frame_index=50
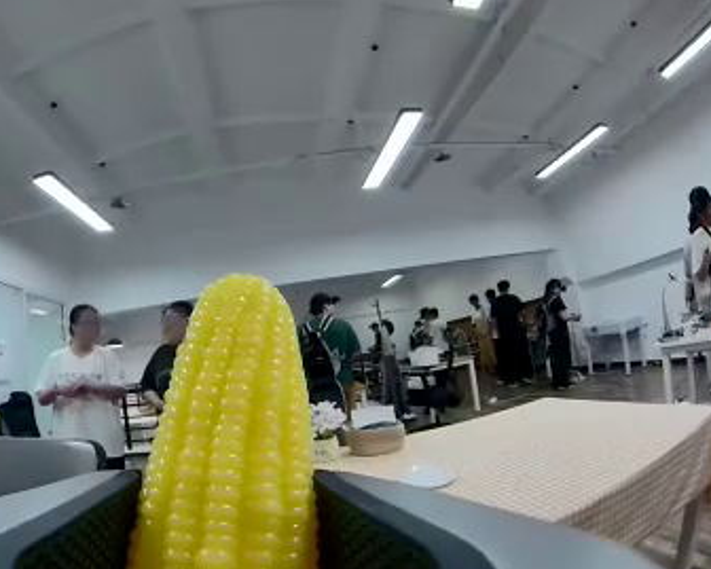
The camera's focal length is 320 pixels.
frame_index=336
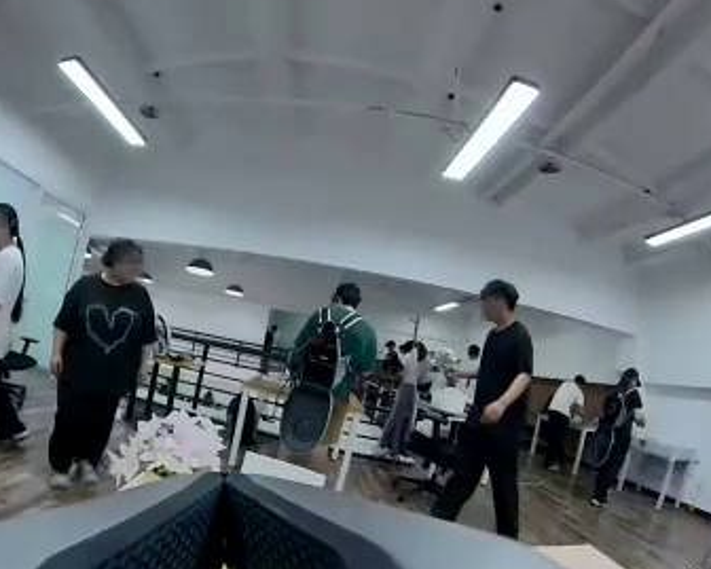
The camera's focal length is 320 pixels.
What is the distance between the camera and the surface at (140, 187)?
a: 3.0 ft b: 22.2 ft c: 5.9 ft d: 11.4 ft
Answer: d
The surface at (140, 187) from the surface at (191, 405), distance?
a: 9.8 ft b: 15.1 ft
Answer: a
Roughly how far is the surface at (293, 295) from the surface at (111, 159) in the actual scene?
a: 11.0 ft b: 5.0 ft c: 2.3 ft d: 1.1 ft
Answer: a
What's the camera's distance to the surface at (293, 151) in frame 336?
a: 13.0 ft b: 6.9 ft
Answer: a
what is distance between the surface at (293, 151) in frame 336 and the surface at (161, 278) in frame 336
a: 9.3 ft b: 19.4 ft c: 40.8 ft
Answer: a
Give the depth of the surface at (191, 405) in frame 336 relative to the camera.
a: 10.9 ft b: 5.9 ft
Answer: a
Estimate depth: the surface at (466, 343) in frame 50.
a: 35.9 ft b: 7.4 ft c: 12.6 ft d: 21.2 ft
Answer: d
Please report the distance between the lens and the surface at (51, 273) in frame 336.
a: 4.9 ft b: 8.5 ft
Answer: b
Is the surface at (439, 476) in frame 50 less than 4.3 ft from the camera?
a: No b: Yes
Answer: b
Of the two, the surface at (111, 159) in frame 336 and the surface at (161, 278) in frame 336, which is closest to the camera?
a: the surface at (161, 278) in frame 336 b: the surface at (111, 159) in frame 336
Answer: b
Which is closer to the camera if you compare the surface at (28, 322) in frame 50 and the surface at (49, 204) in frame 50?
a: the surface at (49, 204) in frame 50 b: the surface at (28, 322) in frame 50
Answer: b
